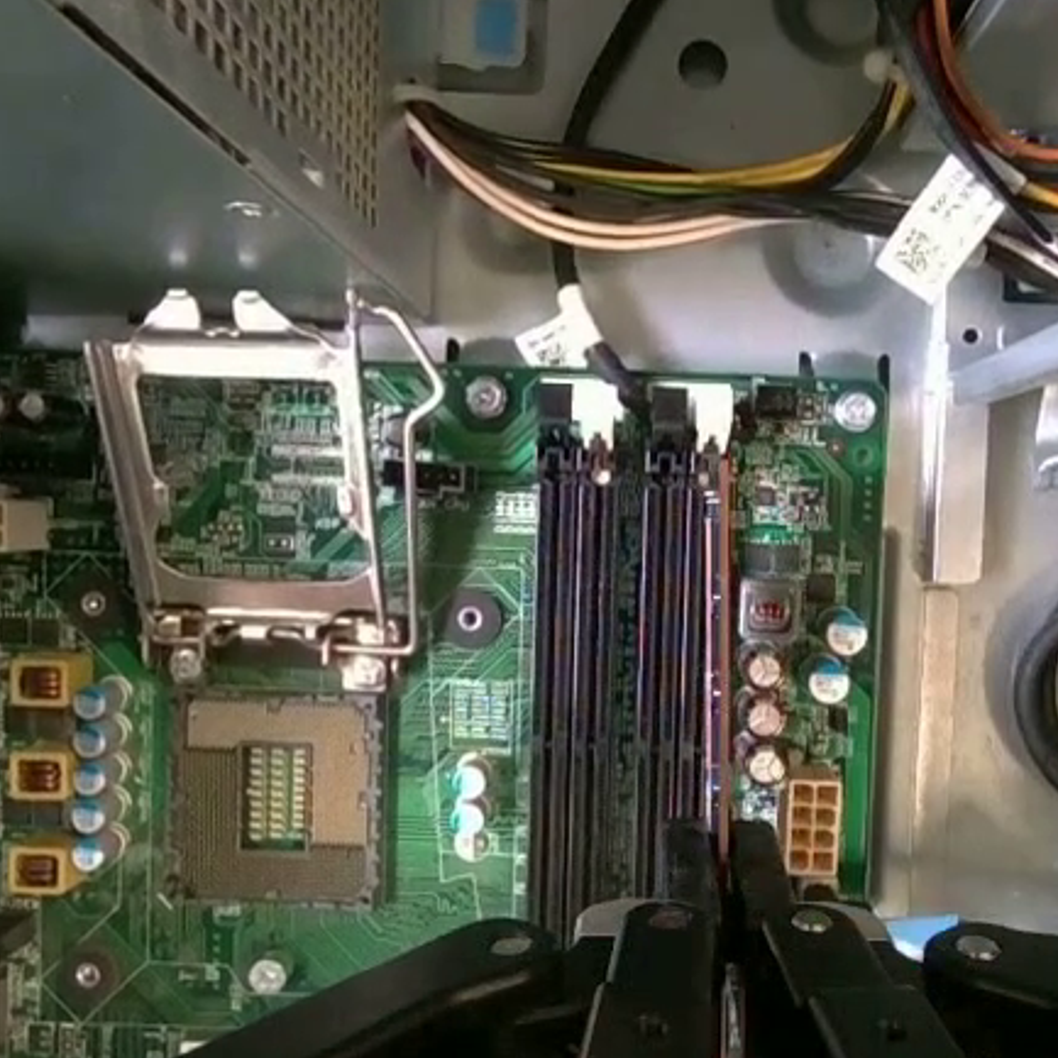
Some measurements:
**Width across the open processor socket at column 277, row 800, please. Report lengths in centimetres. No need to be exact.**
4 cm.

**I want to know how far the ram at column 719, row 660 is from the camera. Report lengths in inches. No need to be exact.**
7 in.

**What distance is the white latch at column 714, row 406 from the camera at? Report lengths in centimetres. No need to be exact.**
17 cm.

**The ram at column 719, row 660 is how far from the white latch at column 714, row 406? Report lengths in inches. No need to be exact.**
2 in.

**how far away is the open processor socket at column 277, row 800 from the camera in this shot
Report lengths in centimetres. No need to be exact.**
19 cm.

